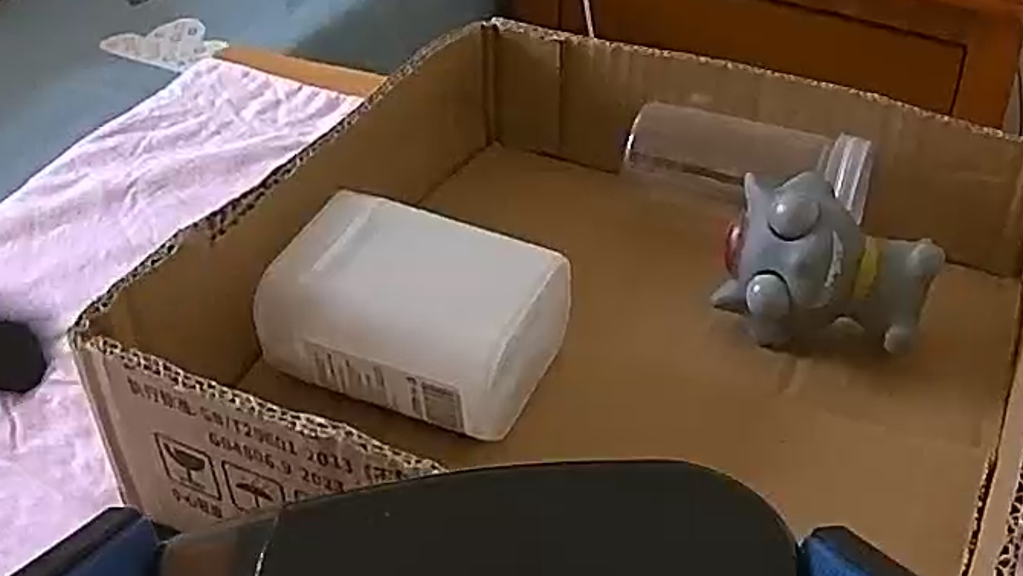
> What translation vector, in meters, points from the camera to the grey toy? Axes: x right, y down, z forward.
[0.107, -0.002, 0.363]
